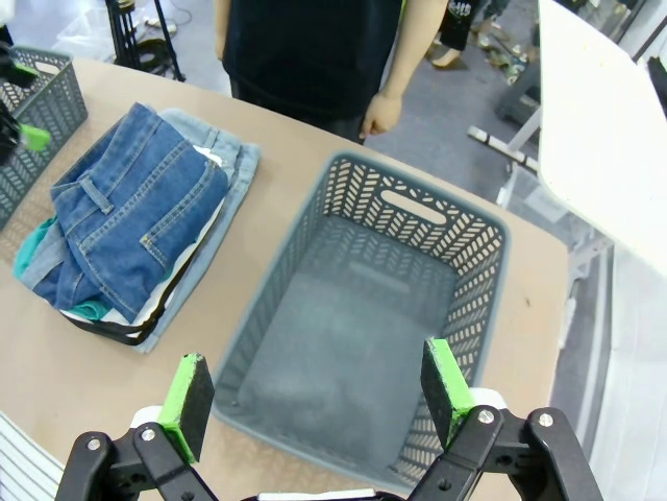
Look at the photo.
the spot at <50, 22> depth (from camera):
198.9 cm
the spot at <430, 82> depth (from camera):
200.3 cm
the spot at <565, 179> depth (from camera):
64.9 cm
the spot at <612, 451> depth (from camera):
111.1 cm
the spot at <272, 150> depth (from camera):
55.1 cm
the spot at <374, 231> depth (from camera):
51.1 cm
